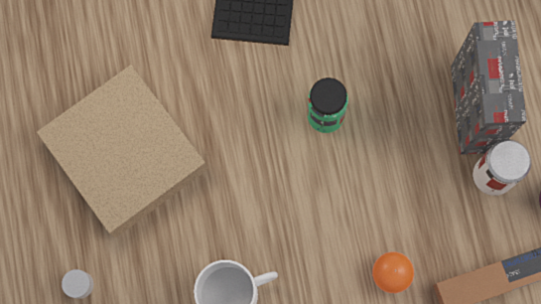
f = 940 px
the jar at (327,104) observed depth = 5 ft
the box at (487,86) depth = 4 ft
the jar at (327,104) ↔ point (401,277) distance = 1 ft
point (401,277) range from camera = 5 ft
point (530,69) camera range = 5 ft
